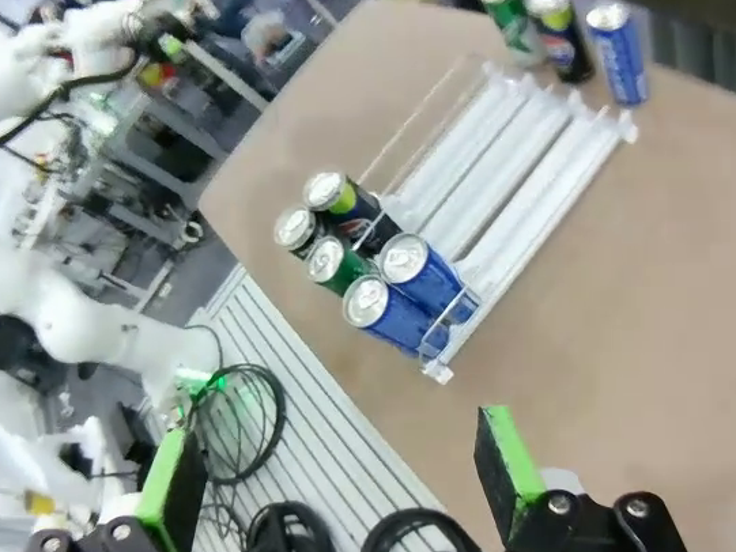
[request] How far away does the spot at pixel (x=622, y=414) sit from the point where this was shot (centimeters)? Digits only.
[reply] 41.8
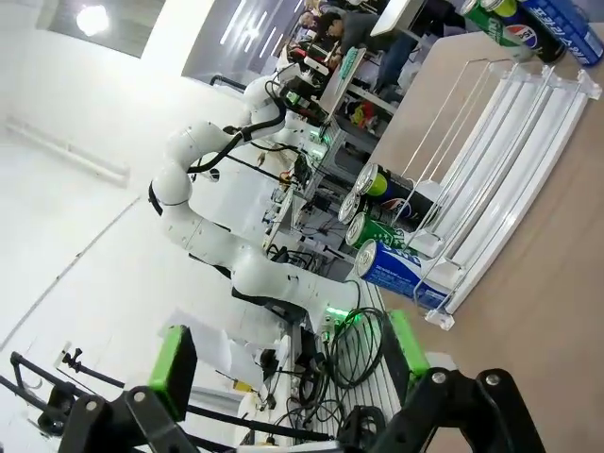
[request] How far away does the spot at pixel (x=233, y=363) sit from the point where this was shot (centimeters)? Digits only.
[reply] 102.3
